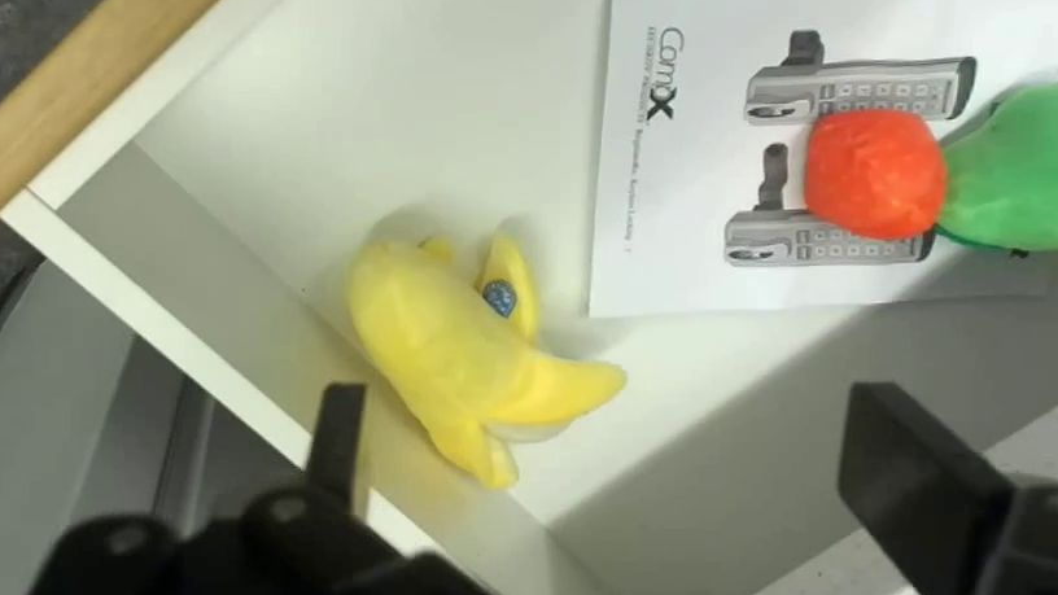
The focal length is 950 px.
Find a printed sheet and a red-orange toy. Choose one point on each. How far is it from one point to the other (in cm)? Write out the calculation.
Printed sheet: at (661, 258), depth ≈ 41.1 cm
Red-orange toy: at (875, 173), depth ≈ 35.5 cm
Difference in the image plane ≈ 7.2 cm
Depth difference = 41.1 - 35.5 = 5.6 cm
Total distance = sqrt(difference in the image plane^2 + depth difference^2) = sqrt(7.2^2 + 5.6^2) = 9.1 cm
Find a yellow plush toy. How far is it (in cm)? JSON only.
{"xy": [447, 349], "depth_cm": 37.3}
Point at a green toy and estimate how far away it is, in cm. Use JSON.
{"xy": [1057, 169], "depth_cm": 35.3}
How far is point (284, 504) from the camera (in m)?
0.12
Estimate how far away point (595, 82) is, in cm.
37.6
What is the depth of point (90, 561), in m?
0.10
